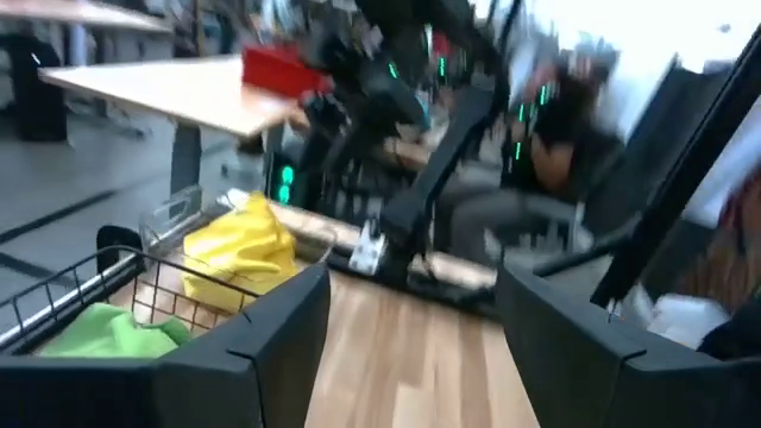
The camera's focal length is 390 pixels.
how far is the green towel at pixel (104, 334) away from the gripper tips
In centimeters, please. 38.5
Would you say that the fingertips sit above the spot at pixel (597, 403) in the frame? yes
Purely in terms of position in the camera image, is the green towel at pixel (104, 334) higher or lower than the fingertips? lower
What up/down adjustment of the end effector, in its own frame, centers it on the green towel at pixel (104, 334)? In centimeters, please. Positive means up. -17.3
